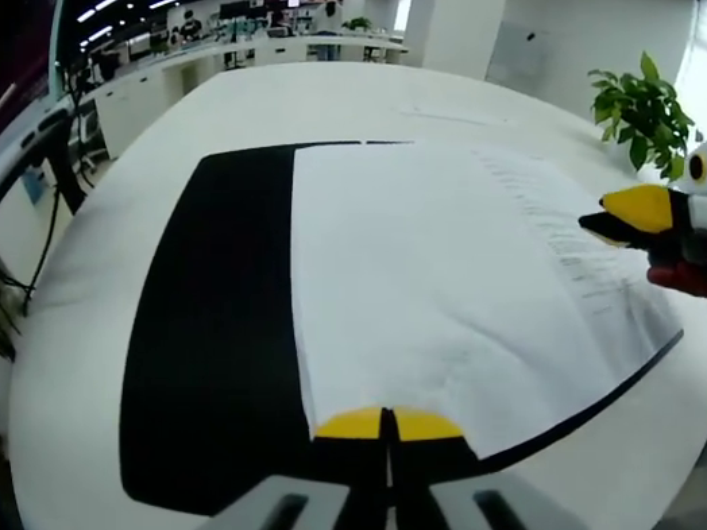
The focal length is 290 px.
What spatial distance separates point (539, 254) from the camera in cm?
18.6

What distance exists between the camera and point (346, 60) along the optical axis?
12.620 feet

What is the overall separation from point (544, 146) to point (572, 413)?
48.3 cm

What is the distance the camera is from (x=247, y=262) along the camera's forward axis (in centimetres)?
17.7

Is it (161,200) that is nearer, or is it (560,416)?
(560,416)

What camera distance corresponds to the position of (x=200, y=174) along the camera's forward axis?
25.2cm

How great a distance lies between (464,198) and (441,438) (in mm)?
203

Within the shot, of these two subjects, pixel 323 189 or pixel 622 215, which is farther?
pixel 323 189

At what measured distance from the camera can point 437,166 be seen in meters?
0.266

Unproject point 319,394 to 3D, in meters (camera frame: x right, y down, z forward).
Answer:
(-0.017, 0.059, 0.121)

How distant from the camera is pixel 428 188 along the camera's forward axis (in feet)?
0.779

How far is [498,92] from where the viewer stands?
29.36 inches

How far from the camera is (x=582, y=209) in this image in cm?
24.7

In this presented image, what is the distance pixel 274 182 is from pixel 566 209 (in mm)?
296

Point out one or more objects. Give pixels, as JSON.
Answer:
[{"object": "leafy plant", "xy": [638, 108]}]

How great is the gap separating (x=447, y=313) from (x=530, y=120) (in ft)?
2.142

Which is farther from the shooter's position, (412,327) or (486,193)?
(486,193)

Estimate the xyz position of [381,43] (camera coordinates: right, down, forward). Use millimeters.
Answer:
(169, -1869, 1855)
